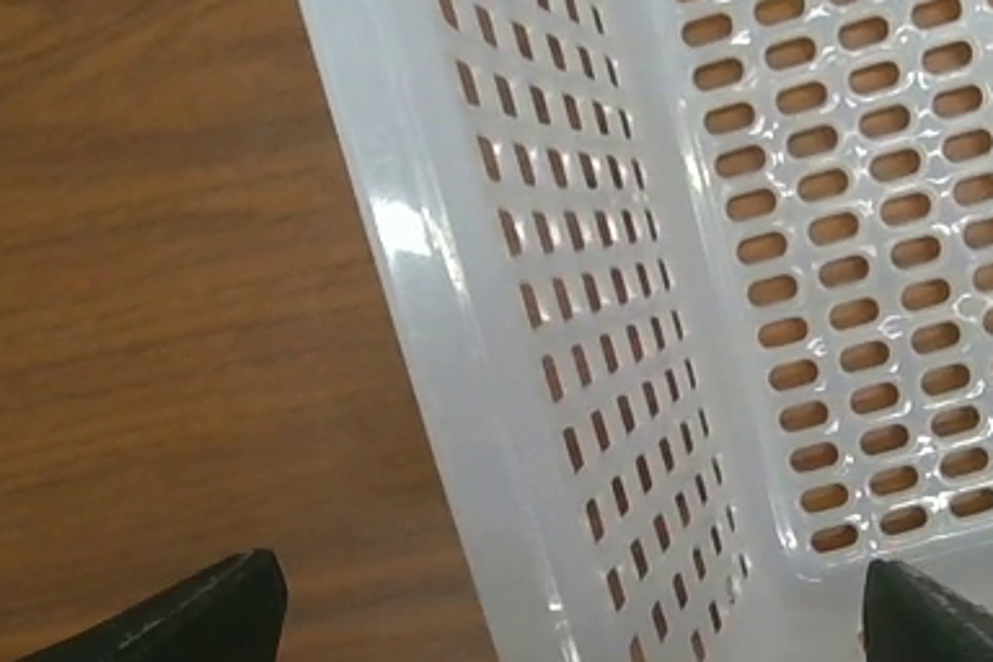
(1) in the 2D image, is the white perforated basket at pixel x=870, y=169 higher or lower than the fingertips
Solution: higher
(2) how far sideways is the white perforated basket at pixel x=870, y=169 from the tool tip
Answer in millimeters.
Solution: right 62 mm
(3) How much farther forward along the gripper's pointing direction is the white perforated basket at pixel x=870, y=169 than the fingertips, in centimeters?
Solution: 10.2 cm
